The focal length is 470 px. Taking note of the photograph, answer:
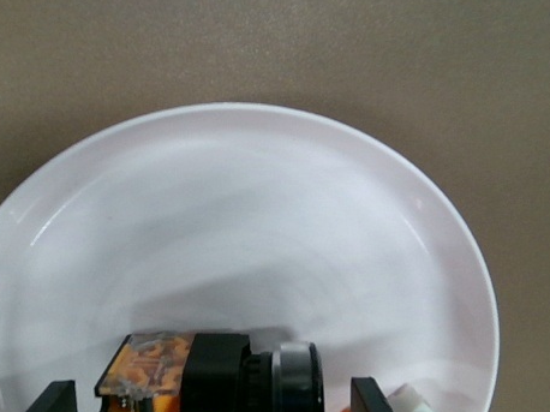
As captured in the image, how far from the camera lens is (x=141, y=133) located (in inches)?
5.49

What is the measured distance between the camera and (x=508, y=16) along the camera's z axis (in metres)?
0.159

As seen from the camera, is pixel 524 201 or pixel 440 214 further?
pixel 524 201

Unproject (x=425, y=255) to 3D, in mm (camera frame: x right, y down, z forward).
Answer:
(53, 17, 167)

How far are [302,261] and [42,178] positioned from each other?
0.291 ft

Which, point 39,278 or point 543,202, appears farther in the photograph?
point 543,202

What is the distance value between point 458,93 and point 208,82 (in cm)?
8.4

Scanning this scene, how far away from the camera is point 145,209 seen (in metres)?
0.151

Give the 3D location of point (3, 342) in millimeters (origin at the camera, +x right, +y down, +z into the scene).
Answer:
(-93, 47, 150)

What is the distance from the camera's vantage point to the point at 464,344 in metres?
0.172

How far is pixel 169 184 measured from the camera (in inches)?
5.89

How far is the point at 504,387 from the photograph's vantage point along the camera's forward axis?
19.3cm

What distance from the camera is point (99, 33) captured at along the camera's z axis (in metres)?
0.139

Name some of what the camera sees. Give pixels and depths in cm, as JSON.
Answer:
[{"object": "orange switch", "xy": [209, 399], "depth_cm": 13.7}]

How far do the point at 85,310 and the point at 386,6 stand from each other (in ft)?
0.465

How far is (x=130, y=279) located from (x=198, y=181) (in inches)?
1.63

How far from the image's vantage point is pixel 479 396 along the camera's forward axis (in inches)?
6.67
